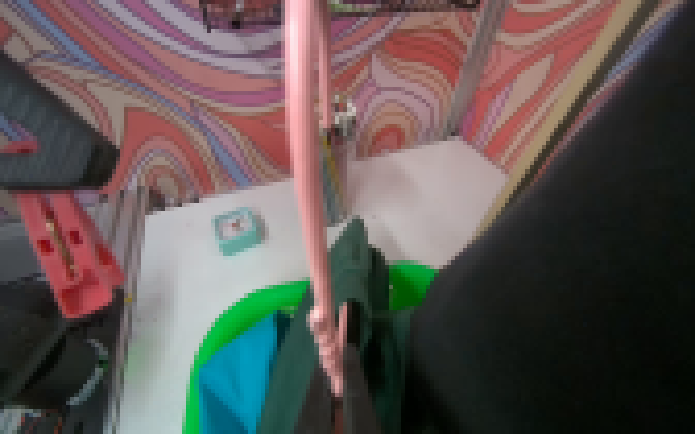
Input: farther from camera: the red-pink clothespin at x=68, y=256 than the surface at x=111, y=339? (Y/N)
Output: N.
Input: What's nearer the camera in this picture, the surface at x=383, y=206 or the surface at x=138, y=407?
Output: surface at x=138, y=407
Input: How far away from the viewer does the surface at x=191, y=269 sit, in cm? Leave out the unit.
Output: 38
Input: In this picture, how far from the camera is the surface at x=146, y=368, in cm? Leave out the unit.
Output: 29
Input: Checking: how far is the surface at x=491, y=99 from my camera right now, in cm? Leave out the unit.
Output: 59
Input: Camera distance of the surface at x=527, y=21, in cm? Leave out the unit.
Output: 49
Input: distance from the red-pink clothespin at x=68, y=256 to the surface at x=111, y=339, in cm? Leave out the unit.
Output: 32
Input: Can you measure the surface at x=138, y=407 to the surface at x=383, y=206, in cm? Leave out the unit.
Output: 42
